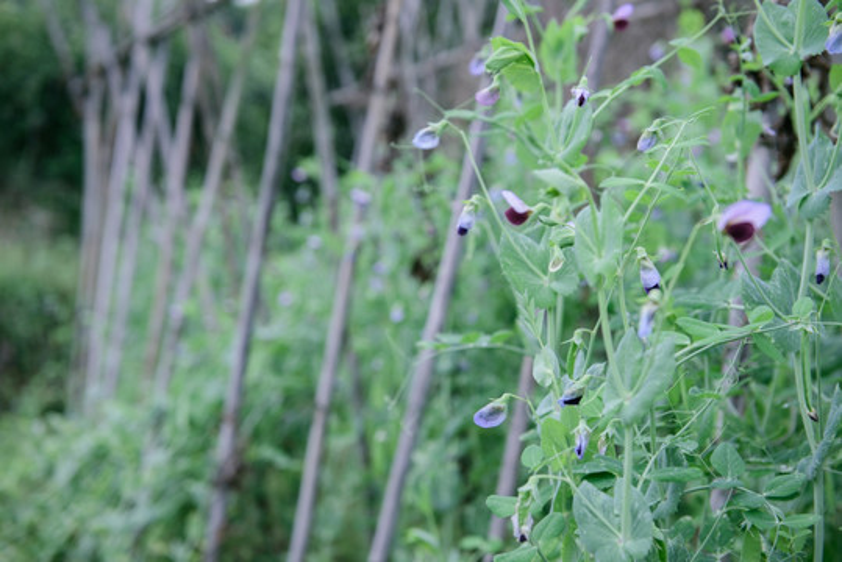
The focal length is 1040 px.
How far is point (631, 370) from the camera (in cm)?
72.1
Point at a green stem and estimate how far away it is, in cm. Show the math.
Position in the image: (627, 481)
Edges: (625, 542), (628, 423)
Size in pixels = sqrt((628 - 625)**2 + (542 - 423)**2) = 119 px
True size ~ 8.1 cm
Distance = focal length * true size / size in pixels = 1040 * 8.1 / 119 = 70.8 cm
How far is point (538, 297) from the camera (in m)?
0.791
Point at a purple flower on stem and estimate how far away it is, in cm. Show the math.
Position in the image: (744, 219)
Edges: (720, 230), (770, 208)
Size in pixels = sqrt((770 - 720)**2 + (230 - 208)**2) = 55 px
True size ~ 3.5 cm
Distance = focal length * true size / size in pixels = 1040 * 3.5 / 55 = 66.2 cm
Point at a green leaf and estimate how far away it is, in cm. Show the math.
Position in the image: (639, 377)
Edges: (620, 417), (661, 334)
Size in pixels = sqrt((661 - 620)**2 + (417 - 334)**2) = 93 px
True size ~ 6.3 cm
Distance = focal length * true size / size in pixels = 1040 * 6.3 / 93 = 70.5 cm
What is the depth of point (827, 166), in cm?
81.3
